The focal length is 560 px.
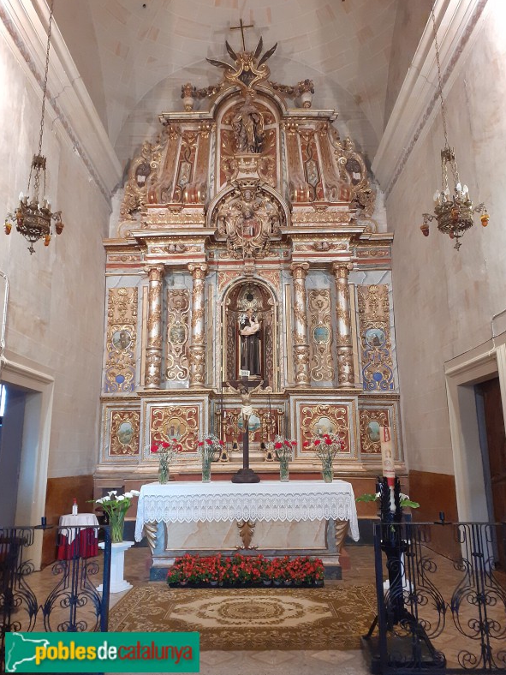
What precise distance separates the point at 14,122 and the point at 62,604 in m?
5.88

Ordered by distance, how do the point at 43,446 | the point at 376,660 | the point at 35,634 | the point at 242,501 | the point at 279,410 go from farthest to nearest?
1. the point at 279,410
2. the point at 43,446
3. the point at 242,501
4. the point at 376,660
5. the point at 35,634

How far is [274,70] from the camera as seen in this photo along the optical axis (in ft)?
41.6

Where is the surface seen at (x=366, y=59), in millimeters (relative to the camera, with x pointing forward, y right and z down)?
(11851, 2372, -5830)

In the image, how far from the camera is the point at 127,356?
1141 centimetres

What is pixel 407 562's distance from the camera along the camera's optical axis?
4.77m

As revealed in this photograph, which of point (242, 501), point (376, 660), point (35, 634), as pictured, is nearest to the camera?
point (35, 634)

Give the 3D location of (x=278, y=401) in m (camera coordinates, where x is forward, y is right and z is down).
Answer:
(10.98, 0.50, 1.24)

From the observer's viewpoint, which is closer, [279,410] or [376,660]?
[376,660]

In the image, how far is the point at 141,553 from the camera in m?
9.18

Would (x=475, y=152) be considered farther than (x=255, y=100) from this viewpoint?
No

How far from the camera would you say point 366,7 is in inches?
441

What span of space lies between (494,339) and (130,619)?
506 cm

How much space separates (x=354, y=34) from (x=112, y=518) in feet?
34.4

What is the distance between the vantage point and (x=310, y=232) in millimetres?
11080

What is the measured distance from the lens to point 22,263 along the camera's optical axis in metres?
7.58

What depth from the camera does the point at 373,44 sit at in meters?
11.6

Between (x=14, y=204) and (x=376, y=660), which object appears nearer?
(x=376, y=660)

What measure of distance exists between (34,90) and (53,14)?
1503 millimetres

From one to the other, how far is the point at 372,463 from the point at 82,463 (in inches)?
212

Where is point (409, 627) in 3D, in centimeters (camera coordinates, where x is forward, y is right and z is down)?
(477, 133, 245)

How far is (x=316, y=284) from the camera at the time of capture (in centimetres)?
1148

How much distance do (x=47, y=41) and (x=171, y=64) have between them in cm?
489
